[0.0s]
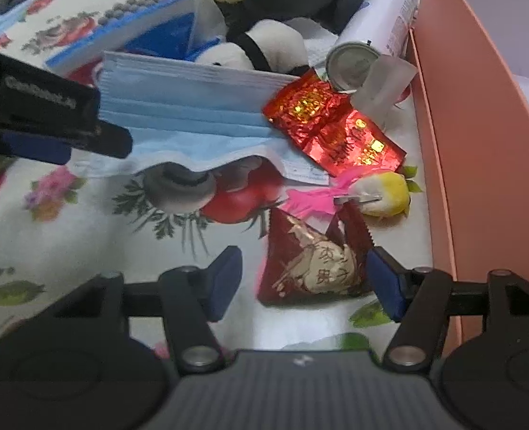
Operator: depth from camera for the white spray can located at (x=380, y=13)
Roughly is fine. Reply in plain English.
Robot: I'd say 28 cm.
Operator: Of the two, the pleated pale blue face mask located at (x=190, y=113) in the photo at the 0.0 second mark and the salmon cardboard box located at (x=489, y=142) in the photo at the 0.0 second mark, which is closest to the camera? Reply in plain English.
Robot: the salmon cardboard box
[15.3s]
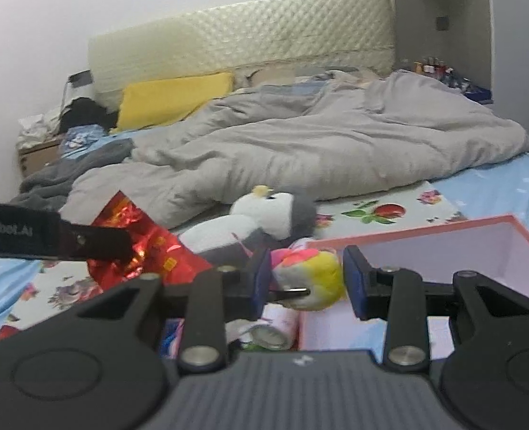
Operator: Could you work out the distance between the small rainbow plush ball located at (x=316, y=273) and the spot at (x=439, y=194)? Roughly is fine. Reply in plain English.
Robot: Straight line: 69 cm.
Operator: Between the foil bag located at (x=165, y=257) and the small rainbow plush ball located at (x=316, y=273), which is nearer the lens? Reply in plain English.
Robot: The small rainbow plush ball is closer.
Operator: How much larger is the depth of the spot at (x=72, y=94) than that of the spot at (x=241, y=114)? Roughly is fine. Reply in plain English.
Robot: Around 86 cm, I think.
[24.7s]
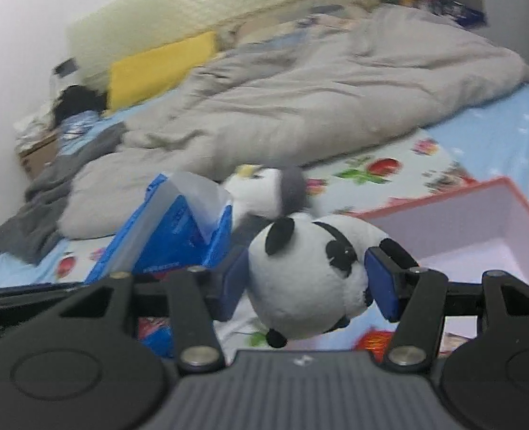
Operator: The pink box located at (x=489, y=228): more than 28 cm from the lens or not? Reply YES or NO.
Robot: YES
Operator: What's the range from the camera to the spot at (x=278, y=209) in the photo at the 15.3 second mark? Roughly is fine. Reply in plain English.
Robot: Roughly 60 cm from the viewpoint.
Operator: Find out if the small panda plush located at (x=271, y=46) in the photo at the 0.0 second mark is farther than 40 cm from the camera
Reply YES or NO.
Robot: NO
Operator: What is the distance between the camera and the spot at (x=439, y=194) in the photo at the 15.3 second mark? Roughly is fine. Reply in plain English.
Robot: Roughly 71 cm.
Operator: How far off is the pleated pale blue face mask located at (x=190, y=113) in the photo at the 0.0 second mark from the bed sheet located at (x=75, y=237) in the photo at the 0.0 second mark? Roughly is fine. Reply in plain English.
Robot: My estimate is 12 cm.
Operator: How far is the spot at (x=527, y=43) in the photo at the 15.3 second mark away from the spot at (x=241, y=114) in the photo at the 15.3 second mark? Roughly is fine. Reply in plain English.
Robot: Around 171 cm, point to point.
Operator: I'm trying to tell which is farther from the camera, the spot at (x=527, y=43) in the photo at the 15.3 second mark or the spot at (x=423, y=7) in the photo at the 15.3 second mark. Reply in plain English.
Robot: It would be the spot at (x=423, y=7) in the photo at the 15.3 second mark.
